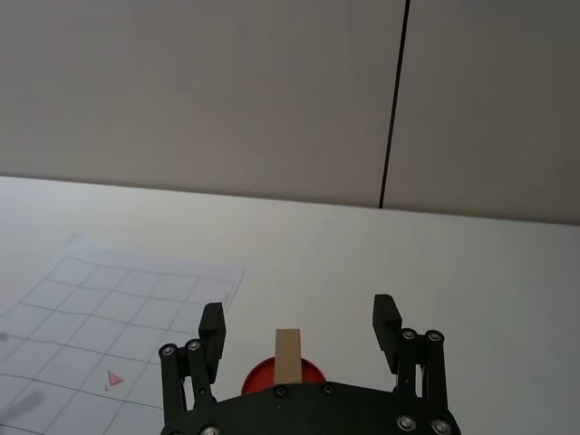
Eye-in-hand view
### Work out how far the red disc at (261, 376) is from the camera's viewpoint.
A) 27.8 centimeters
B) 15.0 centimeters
A)

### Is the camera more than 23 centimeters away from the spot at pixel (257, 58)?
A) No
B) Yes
B)

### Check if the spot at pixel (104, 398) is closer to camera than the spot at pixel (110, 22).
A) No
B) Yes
B)

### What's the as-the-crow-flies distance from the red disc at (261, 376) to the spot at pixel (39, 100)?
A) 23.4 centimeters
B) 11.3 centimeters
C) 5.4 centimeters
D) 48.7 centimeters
D)

